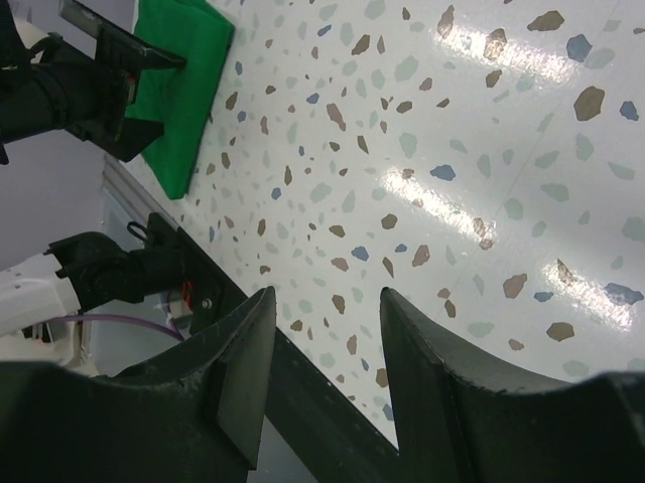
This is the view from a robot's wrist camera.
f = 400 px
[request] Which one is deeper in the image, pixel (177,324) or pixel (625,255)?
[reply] pixel (177,324)
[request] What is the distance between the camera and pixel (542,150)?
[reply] 24.6 centimetres
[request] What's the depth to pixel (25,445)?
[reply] 3.3 centimetres
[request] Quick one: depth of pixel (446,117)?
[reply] 28.4 centimetres
